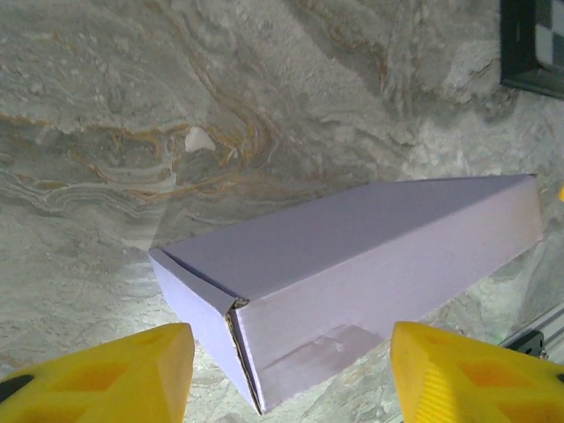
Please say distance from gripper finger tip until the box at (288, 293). Roughly 2.4 centimetres
